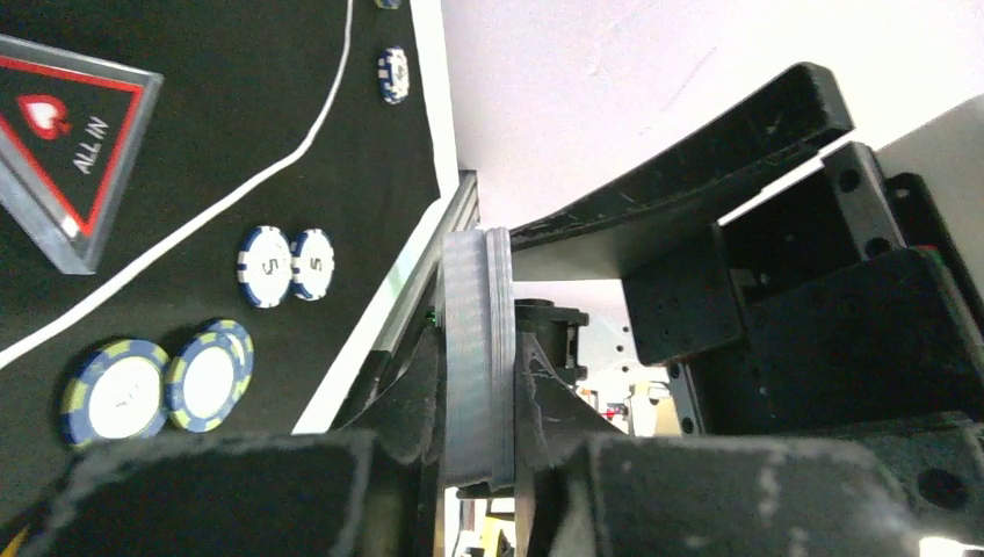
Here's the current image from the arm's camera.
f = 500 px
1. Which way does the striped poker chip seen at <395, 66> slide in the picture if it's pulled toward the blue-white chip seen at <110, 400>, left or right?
left
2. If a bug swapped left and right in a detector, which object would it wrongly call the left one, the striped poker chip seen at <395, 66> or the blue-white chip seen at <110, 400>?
the striped poker chip
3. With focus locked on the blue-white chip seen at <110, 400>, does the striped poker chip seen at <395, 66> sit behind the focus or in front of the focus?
behind the focus
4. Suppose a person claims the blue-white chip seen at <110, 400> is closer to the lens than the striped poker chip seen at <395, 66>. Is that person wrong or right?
right
